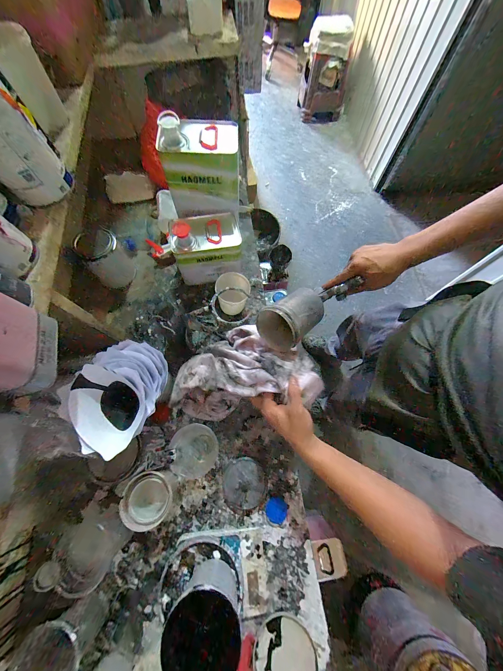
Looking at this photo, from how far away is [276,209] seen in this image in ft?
5.596

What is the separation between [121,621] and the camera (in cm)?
41.7

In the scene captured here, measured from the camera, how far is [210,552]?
0.436 metres

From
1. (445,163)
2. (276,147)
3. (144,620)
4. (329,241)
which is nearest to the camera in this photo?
(144,620)

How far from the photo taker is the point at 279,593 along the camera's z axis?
0.435m

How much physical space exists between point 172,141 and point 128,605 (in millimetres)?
930

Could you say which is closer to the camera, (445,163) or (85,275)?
(85,275)

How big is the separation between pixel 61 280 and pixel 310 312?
601 millimetres

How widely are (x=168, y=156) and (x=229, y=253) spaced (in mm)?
236

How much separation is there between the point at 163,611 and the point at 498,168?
1648 mm

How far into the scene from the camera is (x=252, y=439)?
550 millimetres

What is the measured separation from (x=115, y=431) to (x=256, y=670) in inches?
18.87

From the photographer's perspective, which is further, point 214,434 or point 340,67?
point 340,67

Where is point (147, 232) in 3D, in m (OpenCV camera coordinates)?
(-0.335, -0.333, 0.736)

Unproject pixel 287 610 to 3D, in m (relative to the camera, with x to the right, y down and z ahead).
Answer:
(0.068, 0.512, 0.425)

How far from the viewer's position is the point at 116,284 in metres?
0.656

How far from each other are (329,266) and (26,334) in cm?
158.1

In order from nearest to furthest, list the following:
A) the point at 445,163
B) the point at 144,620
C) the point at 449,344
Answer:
the point at 449,344, the point at 144,620, the point at 445,163

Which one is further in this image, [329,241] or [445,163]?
[329,241]

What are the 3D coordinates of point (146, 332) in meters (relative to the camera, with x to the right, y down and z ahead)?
(-0.295, -0.007, 0.641)

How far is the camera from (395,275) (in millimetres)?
424

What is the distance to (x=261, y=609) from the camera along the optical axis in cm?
42.0

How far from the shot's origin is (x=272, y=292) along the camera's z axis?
2.873 feet
